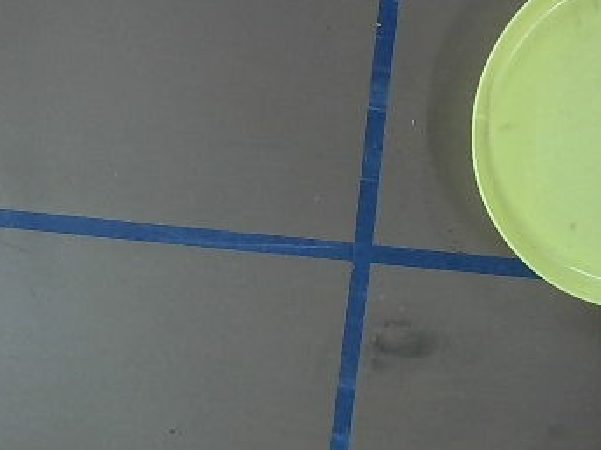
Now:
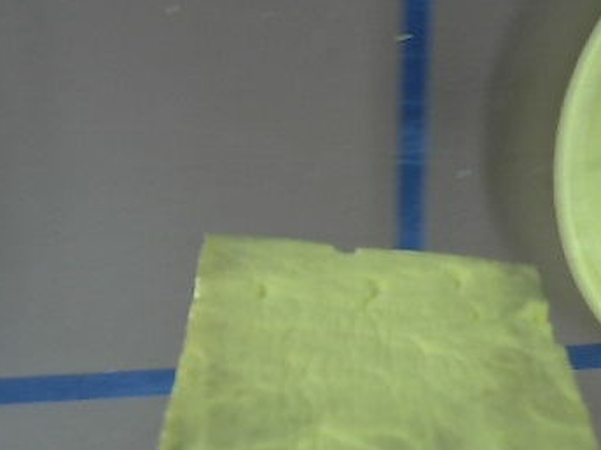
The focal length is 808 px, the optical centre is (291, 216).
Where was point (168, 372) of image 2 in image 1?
[200, 230]
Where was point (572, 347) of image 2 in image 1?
[482, 257]
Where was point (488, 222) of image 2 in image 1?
[427, 158]
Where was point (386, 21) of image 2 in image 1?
[370, 14]
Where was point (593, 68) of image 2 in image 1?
[505, 59]
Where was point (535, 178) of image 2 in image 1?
[462, 132]
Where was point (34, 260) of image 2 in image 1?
[121, 143]
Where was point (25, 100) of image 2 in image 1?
[131, 38]
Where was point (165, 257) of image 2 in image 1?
[205, 152]
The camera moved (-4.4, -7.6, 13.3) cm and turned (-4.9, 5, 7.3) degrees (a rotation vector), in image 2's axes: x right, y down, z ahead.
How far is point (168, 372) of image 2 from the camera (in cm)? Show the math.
Match in image 1: (200, 230)
Lens distortion: small
Corrected for the turn = (200, 230) rotated by (4.9, -5, -7.3) degrees = (126, 177)
Disparity in y = 177 - 372 = -195 px
Pixels from centre = 177 - 216 = -39 px
Depth = (focal length * move down - pixels from centre * move ahead) / disparity = (808 * (-7.6) - (-39) * 13.3) / (-195) = (-6140.8 - (-518.7)) / (-195) = -5622.1 / (-195) = 28.8 cm
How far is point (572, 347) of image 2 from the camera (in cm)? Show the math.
Match in image 1: (482, 257)
Lens distortion: small
Corrected for the turn = (482, 257) rotated by (4.9, -5, -7.3) degrees = (408, 168)
Disparity in y = 168 - 347 = -179 px
Pixels from centre = 168 - 216 = -48 px
Depth = (focal length * move down - pixels from centre * move ahead) / disparity = (808 * (-7.6) - (-48) * 13.3) / (-179) = (-6140.8 - (-638.4)) / (-179) = -5502.4 / (-179) = 30.7 cm
